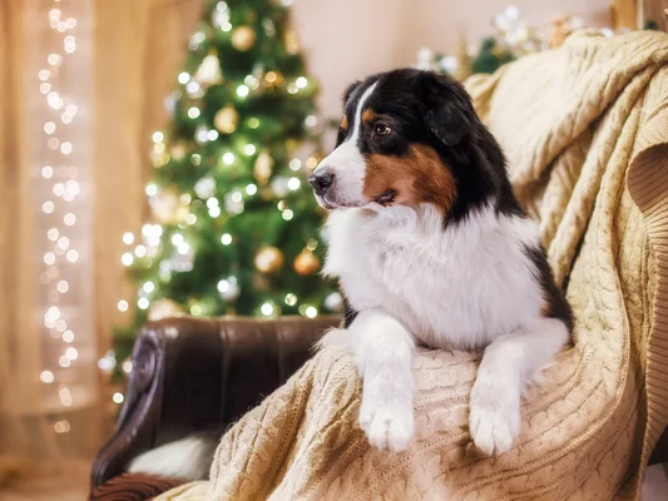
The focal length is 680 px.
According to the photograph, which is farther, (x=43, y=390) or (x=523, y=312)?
(x=43, y=390)

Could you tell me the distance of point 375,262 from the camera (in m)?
1.41

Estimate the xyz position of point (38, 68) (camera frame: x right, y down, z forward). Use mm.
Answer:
(-1423, -877, 3266)

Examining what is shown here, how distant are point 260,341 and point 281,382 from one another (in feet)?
0.40

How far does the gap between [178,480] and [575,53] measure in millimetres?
1499

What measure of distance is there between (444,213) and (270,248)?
1739mm

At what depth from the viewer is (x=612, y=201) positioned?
1562 millimetres

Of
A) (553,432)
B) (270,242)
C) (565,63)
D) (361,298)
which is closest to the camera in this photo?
(553,432)

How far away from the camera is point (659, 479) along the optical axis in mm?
1727

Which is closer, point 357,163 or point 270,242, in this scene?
point 357,163

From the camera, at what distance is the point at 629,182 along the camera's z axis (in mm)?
1375

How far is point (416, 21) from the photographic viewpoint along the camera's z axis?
3891 mm

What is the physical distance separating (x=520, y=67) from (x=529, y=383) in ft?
4.09

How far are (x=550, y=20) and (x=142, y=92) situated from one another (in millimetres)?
2129

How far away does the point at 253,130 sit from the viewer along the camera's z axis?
3.06 meters

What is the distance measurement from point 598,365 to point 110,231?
110 inches

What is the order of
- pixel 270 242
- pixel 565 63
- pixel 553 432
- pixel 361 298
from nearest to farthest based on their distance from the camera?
pixel 553 432
pixel 361 298
pixel 565 63
pixel 270 242

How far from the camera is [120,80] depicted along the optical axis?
3.57m

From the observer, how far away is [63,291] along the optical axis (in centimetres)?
335

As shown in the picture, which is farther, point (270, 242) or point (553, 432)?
point (270, 242)

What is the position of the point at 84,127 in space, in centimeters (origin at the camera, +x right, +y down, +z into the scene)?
(-125, -62, 340)

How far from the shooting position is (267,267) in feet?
9.99

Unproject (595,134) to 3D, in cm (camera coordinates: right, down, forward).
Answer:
(67, -30, 174)
